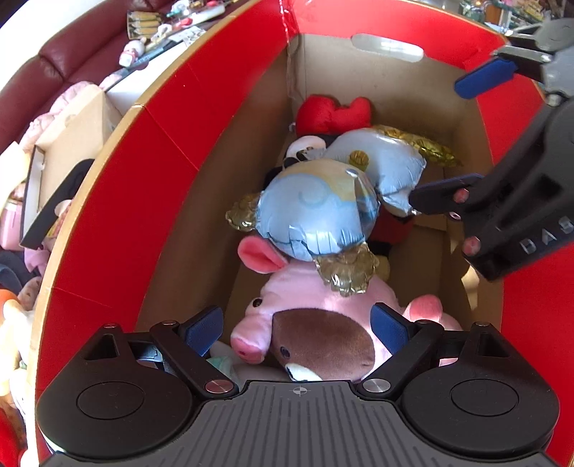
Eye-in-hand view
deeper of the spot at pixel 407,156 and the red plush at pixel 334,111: red plush at pixel 334,111
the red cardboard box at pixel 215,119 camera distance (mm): 168
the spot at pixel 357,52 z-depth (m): 0.246
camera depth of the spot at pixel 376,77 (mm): 268
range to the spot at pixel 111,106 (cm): 40.7
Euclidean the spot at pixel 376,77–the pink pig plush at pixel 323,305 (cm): 26.7
